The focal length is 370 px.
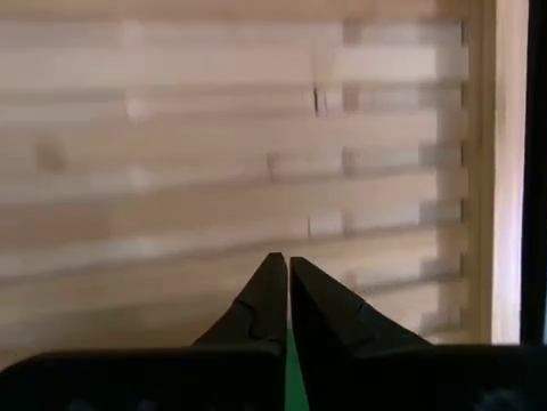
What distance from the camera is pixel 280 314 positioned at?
69mm

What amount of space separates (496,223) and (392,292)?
5.7cm

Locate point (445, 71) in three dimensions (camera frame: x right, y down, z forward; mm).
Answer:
(73, -57, 159)

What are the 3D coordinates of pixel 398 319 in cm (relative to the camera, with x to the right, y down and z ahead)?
(5.7, 5.2, 17.2)

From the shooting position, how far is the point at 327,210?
156 millimetres

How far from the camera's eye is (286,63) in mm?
142

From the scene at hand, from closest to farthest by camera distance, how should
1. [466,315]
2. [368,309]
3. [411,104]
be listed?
[368,309] → [411,104] → [466,315]

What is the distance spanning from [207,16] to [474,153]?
5.04 inches

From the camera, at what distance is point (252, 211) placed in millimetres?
147

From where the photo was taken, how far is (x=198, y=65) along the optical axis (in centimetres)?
13.4

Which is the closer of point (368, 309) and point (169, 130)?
point (368, 309)

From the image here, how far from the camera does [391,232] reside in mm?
166

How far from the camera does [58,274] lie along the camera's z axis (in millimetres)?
131

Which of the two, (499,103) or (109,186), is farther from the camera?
(499,103)

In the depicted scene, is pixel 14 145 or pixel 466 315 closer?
pixel 14 145

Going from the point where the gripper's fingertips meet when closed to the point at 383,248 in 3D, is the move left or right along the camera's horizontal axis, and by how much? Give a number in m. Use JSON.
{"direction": "right", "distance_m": 0.042}

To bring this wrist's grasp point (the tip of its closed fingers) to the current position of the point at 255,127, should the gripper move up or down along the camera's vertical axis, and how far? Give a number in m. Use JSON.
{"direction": "up", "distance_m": 0.049}

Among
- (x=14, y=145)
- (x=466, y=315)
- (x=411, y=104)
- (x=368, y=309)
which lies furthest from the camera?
(x=466, y=315)

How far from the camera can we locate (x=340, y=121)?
15.2 centimetres

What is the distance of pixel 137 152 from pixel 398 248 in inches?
4.63

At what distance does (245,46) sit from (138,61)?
0.04 metres

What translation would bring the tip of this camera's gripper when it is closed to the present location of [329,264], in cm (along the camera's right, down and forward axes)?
(1.7, 0.7, 5.0)

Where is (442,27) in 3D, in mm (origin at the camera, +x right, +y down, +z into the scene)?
(71, -74, 156)

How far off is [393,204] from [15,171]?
0.484 ft

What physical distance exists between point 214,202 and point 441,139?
0.10 m

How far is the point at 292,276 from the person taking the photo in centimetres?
9.0

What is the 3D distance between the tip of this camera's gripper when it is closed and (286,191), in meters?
0.05
